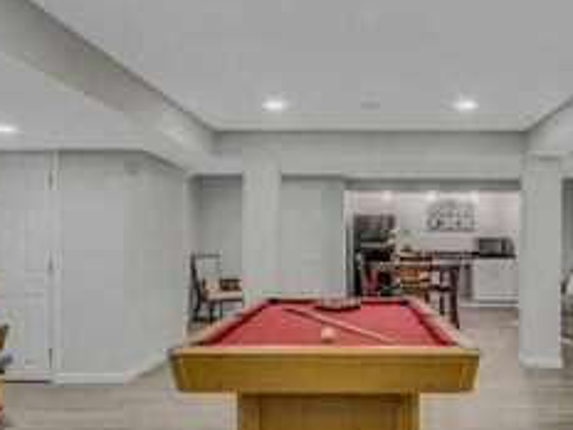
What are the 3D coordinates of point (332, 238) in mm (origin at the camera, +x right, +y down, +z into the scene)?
(754, 371, 9449)

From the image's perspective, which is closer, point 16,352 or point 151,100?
point 151,100

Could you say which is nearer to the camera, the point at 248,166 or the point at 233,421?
the point at 233,421

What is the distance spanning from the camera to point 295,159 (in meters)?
6.85

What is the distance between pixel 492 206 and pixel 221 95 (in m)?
9.65

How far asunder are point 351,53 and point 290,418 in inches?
81.7

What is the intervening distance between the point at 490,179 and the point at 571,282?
211 cm

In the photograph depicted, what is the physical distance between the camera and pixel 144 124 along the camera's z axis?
4585mm

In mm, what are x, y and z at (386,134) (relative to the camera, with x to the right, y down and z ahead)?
(1038, -788, 6223)

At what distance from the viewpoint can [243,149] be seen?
6246mm

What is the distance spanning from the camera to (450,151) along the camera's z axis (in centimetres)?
629

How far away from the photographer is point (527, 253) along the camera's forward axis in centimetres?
636

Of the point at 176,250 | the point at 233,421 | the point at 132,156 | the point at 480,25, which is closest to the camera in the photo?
the point at 480,25

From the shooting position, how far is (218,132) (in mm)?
6231

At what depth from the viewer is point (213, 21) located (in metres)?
3.25

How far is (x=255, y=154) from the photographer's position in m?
6.25

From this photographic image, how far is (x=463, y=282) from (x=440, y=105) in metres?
8.31

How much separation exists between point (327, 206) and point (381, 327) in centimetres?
599

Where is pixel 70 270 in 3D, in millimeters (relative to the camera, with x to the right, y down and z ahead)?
(-1957, 536, 6140)

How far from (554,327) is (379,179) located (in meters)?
4.28

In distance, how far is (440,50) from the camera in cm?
359

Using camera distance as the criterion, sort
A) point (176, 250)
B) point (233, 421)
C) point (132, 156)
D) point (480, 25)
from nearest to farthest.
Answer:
point (480, 25), point (233, 421), point (132, 156), point (176, 250)
